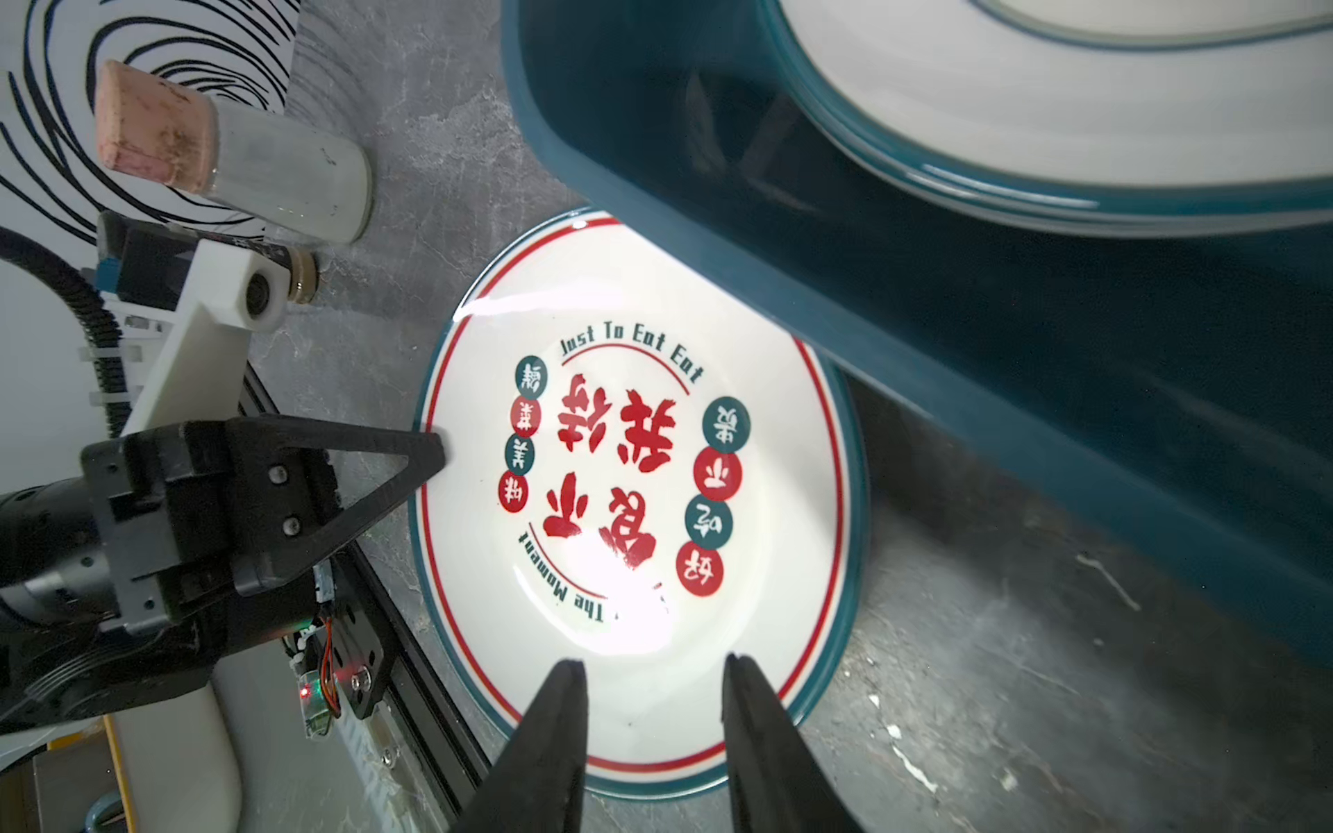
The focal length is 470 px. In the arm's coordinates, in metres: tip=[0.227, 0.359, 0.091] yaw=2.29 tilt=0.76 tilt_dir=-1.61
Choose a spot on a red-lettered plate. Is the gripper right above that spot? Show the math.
Red-lettered plate: at (641, 513)
Going straight down, the gripper lands at: (760, 587)
Error right in the picture ~ -0.049 m
Error up in the picture ~ 0.017 m
Picture right, in the arm's axes = (cos(yaw), sin(yaw)) = (cos(2.29), sin(2.29)) = (-0.659, 0.752)
Picture up, in the arm's axes = (-sin(yaw), cos(yaw)) = (-0.752, -0.659)
Move = error right * picture right + error up * picture up = -0.049 * (-0.659, 0.752) + 0.017 * (-0.752, -0.659) = (0.020, -0.048) m
Target = tip + move = (0.227, 0.359) + (0.020, -0.048) = (0.247, 0.311) m
Distance to move = sqrt(0.020**2 + (-0.048)**2) = 0.052 m
Lined up (within 0.02 m)? 0.052 >= 0.02, so no
